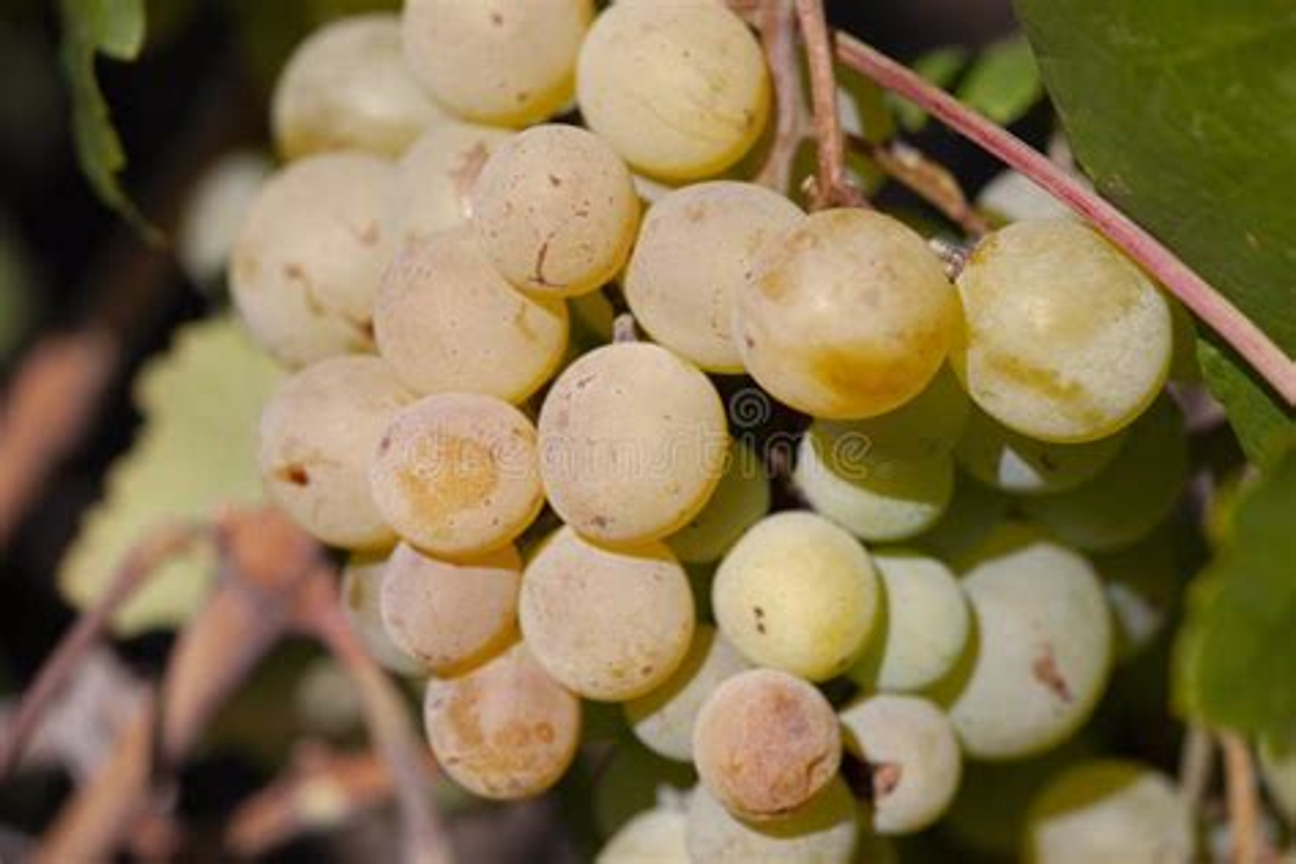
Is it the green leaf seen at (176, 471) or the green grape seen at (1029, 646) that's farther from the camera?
The green leaf is further.
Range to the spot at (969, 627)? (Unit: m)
It's 0.238 m away.
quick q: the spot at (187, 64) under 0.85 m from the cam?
yes
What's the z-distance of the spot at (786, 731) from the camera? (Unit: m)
It's about 0.223 m away.
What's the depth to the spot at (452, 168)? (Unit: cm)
Somewhere near 23.8 cm.
